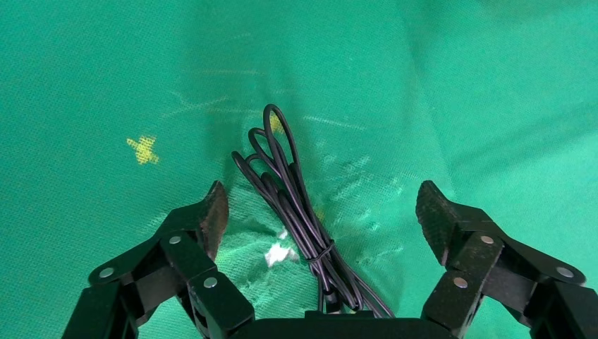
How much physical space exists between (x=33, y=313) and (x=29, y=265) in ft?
0.07

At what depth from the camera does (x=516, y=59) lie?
0.21 meters

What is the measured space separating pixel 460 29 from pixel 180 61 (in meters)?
0.17

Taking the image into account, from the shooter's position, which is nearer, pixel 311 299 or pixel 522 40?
pixel 311 299

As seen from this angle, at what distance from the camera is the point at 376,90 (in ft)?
0.59

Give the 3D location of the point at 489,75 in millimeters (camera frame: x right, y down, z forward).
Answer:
(125, -65, 202)

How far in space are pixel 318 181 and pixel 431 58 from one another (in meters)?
0.11

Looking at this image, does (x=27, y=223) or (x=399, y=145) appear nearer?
(x=27, y=223)

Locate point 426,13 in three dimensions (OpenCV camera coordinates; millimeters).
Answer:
(78, -99, 189)

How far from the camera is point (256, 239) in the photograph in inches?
6.14

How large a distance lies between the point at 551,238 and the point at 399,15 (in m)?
0.19

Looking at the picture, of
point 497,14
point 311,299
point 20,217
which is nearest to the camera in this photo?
point 20,217

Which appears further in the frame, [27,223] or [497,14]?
[497,14]

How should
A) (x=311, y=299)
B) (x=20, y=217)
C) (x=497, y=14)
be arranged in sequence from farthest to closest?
(x=497, y=14) → (x=311, y=299) → (x=20, y=217)

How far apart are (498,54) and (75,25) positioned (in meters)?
0.24

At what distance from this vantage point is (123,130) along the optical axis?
0.14 metres

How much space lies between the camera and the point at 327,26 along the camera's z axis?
17.1 cm

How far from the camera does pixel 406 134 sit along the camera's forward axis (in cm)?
18.4

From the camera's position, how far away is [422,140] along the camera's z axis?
0.614 ft

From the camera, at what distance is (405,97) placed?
184 mm

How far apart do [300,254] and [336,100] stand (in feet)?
0.28

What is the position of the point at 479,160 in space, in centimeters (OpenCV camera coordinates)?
(11.6, -0.8, 20.0)

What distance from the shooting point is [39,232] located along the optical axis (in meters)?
0.13
